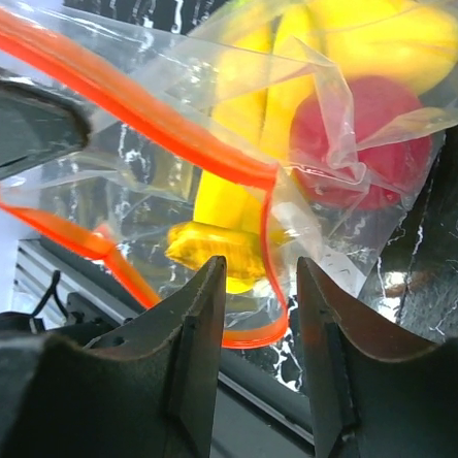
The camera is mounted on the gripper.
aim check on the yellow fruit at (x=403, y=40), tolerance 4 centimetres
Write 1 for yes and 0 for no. 0
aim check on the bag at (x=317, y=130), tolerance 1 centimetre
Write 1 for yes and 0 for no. 0
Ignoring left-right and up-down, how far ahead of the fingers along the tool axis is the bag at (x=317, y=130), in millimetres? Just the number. 77
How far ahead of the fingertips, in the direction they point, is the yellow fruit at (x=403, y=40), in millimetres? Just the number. 131
